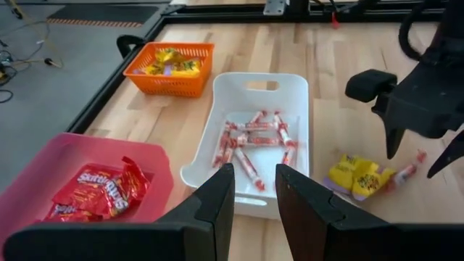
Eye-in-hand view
**Question:** How should the TCP move, along its own three axes, to reach the yellow packet near (373, 175) (centimetres)?
**Answer:** Should be 16.3 cm right, 9.4 cm down and 16.0 cm forward.

**Question:** Tell me how much farther the gripper must advance to line up with the pink bin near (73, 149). In centimetres, please.
**Answer:** 22.7 cm forward.

**Question:** Compared with the jaws, is the pink bin on the left or the right?
**Answer:** left

